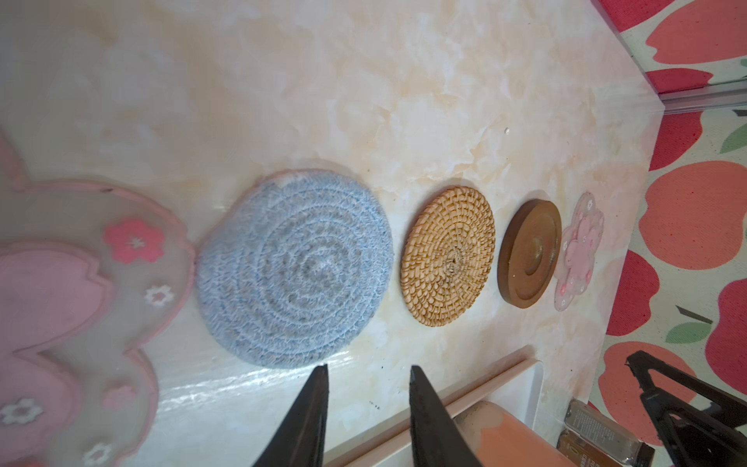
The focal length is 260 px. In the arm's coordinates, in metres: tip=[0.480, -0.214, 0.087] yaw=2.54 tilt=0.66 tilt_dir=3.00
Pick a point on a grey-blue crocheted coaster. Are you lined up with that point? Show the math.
Grey-blue crocheted coaster: at (294, 261)
Where the gripper would land, going straight down: (305, 307)
Error right in the image ≈ -0.005 m
Error up in the image ≈ 0.025 m
Image right, in the arm's axes = (cos(yaw), sin(yaw)) = (cos(2.54), sin(2.54)) = (-0.824, 0.566)
Image up, in the arm's axes = (-sin(yaw), cos(yaw)) = (-0.566, -0.824)
Move = error right * image right + error up * image up = -0.005 * (-0.824, 0.566) + 0.025 * (-0.566, -0.824) = (-0.010, -0.023) m
New position = tip + move = (0.480, -0.214) + (-0.010, -0.023) = (0.470, -0.237) m
Distance to move = sqrt((-0.010)^2 + (-0.023)^2) = 0.025 m
Lined up (within 0.02 m)? 0.025 >= 0.02, so no
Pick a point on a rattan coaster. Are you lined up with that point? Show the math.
Rattan coaster: at (449, 248)
Where the gripper would land, going straight down: (305, 307)
Error right in the image ≈ 0.118 m
Error up in the image ≈ 0.014 m
Image right, in the arm's axes = (cos(yaw), sin(yaw)) = (cos(2.54), sin(2.54)) = (-0.824, 0.566)
Image up, in the arm's axes = (-sin(yaw), cos(yaw)) = (-0.566, -0.824)
Move = error right * image right + error up * image up = 0.118 * (-0.824, 0.566) + 0.014 * (-0.566, -0.824) = (-0.105, 0.055) m
New position = tip + move = (0.480, -0.214) + (-0.105, 0.055) = (0.375, -0.159) m
Distance to move = sqrt((-0.105)^2 + 0.055^2) = 0.119 m
Lined up (within 0.02 m)? 0.119 >= 0.02, so no
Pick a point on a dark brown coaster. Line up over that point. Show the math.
Dark brown coaster: at (530, 247)
Where the gripper would land, going straight down: (305, 307)
Error right in the image ≈ 0.242 m
Error up in the image ≈ -0.003 m
Image right, in the arm's axes = (cos(yaw), sin(yaw)) = (cos(2.54), sin(2.54)) = (-0.824, 0.566)
Image up, in the arm's axes = (-sin(yaw), cos(yaw)) = (-0.566, -0.824)
Move = error right * image right + error up * image up = 0.242 * (-0.824, 0.566) + (-0.003) * (-0.566, -0.824) = (-0.198, 0.139) m
New position = tip + move = (0.480, -0.214) + (-0.198, 0.139) = (0.282, -0.075) m
Distance to move = sqrt((-0.198)^2 + 0.139^2) = 0.242 m
Lined up to begin with (within 0.02 m)? 0.242 >= 0.02, so no
